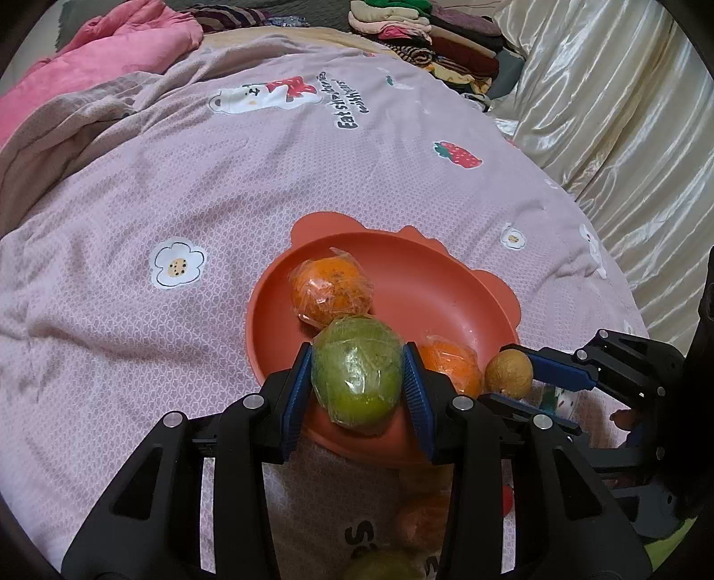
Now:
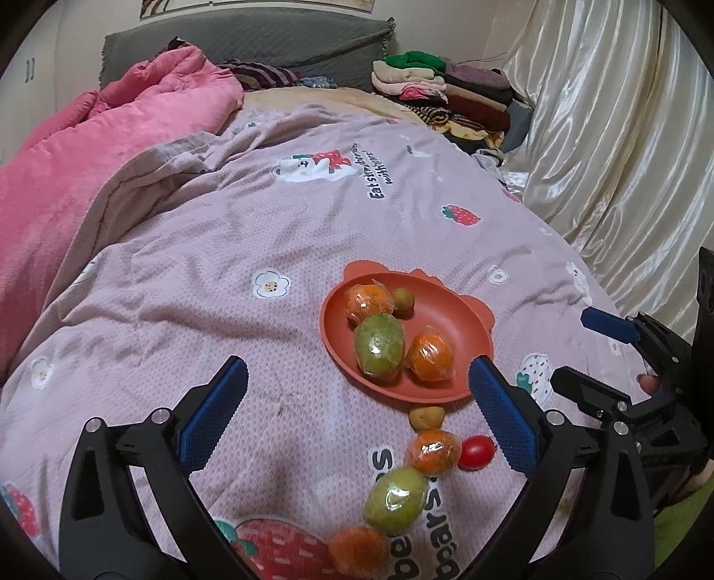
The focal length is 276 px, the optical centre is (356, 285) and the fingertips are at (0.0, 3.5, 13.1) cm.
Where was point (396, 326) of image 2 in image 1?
[388, 334]
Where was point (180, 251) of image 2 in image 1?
[69, 229]
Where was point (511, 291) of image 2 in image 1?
[530, 261]
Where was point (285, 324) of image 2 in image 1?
[188, 340]
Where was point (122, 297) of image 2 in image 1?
[11, 308]
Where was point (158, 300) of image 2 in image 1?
[37, 310]
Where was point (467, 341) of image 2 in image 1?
[486, 342]
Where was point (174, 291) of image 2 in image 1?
[50, 294]
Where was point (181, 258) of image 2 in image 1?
[65, 241]
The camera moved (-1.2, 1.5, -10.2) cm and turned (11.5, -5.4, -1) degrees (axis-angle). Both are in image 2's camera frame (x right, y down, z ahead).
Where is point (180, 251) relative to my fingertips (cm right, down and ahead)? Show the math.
In image 1: (69, 229)
Lens distortion: too large to triangulate
Estimated depth ≈ 23.6 cm
Right of the camera ≈ -17.9 cm
Down from the camera ≈ -3.4 cm
From the fingertips = (right, down, depth) − fingertips = (-17.9, -3.4, 23.6) − (0.0, 3.5, 13.1) = (-17.9, -6.9, 10.5) cm
If I closed now, would that point be between the fingertips? no
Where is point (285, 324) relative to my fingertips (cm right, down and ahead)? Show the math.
In image 1: (188, 340)
Lens distortion: too large to triangulate
Estimated depth ≈ 21.5 cm
Right of the camera ≈ -5.7 cm
Down from the camera ≈ 3.1 cm
From the fingertips = (right, down, depth) − fingertips = (-5.7, 3.1, 21.5) − (0.0, 3.5, 13.1) = (-5.7, -0.4, 8.4) cm
If I closed now, would that point be between the fingertips? no
